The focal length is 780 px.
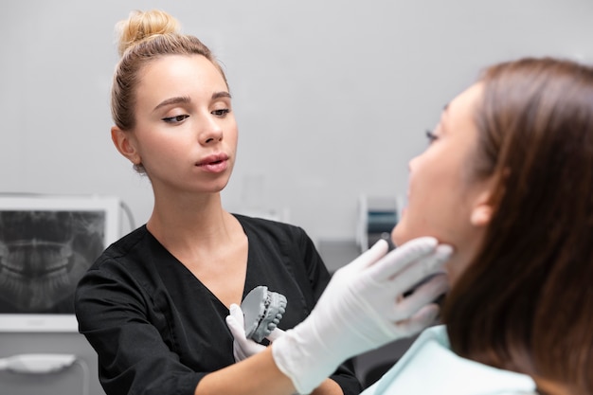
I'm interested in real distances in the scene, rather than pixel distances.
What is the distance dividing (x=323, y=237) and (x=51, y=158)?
1089mm

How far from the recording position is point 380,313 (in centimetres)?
101

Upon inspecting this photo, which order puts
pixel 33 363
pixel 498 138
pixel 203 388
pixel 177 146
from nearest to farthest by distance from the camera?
pixel 498 138, pixel 203 388, pixel 177 146, pixel 33 363

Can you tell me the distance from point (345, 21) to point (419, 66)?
1.11ft

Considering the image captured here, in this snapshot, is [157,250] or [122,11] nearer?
[157,250]

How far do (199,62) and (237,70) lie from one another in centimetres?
155

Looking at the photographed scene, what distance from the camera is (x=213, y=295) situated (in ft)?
4.67

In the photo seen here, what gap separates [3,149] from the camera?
2.96 m

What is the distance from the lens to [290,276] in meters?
1.50

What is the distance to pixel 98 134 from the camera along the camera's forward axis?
9.68 feet

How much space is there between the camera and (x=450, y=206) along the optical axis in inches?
39.1

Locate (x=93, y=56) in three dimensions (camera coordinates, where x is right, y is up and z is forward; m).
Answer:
(-0.77, 0.53, 2.93)

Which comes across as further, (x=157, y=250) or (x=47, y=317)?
(x=47, y=317)

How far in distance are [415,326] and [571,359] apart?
21 cm

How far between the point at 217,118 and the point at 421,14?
1.80 metres

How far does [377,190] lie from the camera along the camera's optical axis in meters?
3.08

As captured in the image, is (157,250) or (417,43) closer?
(157,250)

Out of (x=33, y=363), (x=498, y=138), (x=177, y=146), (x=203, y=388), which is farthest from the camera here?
(x=33, y=363)

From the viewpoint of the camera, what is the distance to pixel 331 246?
3.04 meters

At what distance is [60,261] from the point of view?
265cm

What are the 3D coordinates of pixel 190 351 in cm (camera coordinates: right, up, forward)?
(-18, -27, 135)

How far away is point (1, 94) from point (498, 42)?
76.0 inches

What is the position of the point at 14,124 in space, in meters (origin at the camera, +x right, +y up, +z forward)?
(-1.07, 0.28, 2.95)
